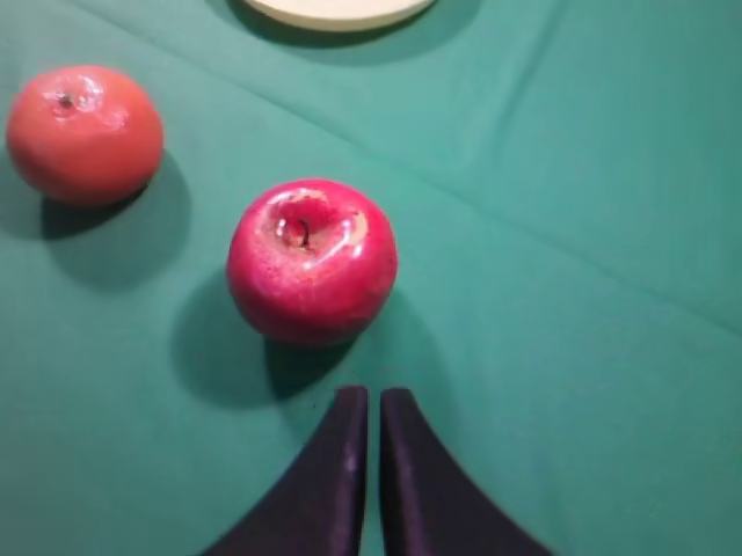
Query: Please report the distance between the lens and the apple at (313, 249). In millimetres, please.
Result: Roughly 242 millimetres.
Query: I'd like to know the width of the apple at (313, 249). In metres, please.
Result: Roughly 0.073 metres.
